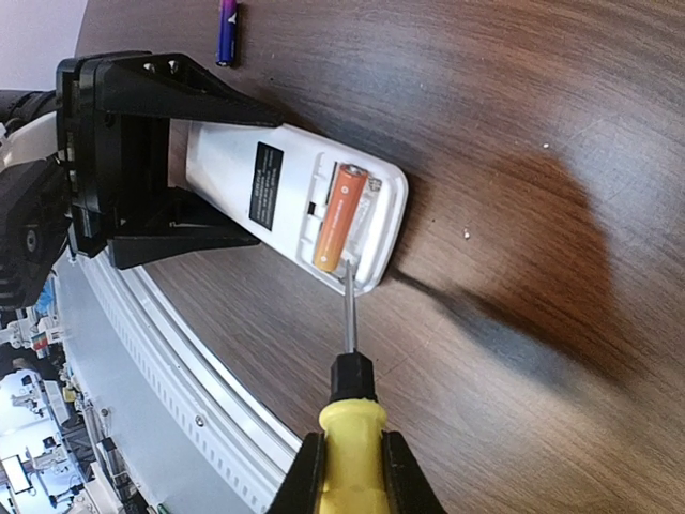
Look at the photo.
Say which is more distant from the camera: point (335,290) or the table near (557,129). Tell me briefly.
Point (335,290) lies farther out.
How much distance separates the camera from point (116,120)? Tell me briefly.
It's about 13.3 cm away.
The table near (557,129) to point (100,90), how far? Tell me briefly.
The distance is about 16.9 cm.
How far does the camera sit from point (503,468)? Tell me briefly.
12.7 cm from the camera.
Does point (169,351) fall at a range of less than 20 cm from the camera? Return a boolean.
false
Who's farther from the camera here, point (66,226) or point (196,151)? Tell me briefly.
That would be point (196,151).
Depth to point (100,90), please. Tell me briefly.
Point (100,90) sits about 11.1 cm away.
